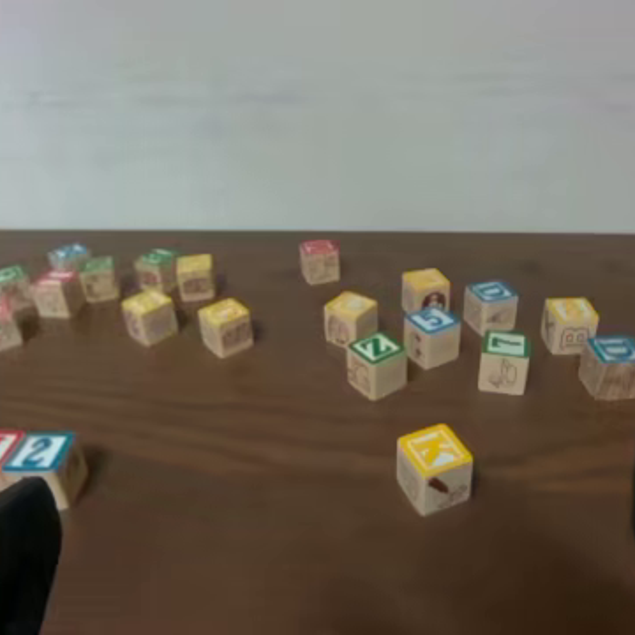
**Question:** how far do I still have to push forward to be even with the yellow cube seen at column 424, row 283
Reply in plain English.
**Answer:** In the pointing direction, the distance still to close between the jaws and the yellow cube seen at column 424, row 283 is 35.4 cm.

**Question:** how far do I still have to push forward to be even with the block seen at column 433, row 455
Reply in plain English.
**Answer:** In the pointing direction, the distance still to close between the jaws and the block seen at column 433, row 455 is 16.7 cm.

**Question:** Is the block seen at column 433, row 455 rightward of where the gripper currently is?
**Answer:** Yes

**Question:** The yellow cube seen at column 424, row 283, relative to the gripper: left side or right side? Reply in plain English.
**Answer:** Measured against the claw, the yellow cube seen at column 424, row 283 lies right.

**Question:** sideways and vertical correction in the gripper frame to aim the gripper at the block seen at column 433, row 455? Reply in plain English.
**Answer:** The in-plane displacement from the gripper axis to the block seen at column 433, row 455 amounts to 5.0 cm right and 11.8 cm down.

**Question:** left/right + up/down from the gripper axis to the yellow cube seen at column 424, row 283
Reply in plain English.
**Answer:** The sideways and vertical offset from the gripper's axis to the yellow cube seen at column 424, row 283 is 6.8 cm right and 9.5 cm down.

